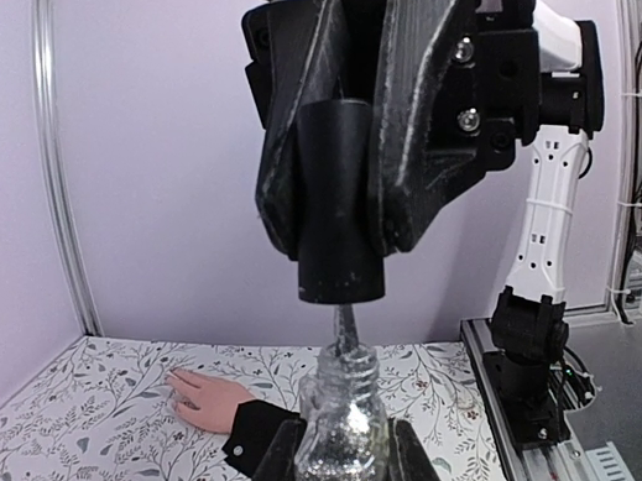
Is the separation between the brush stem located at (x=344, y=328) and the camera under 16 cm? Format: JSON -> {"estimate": true}
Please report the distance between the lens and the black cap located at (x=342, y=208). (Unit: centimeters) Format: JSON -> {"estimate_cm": 6.9}
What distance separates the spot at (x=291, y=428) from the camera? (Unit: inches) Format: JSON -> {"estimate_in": 3.4}
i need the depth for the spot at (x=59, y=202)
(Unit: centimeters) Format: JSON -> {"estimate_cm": 70.4}
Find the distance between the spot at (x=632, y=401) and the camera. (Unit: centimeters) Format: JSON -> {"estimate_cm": 40.9}
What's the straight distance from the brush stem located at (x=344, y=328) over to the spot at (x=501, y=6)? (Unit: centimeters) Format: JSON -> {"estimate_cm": 11.2}
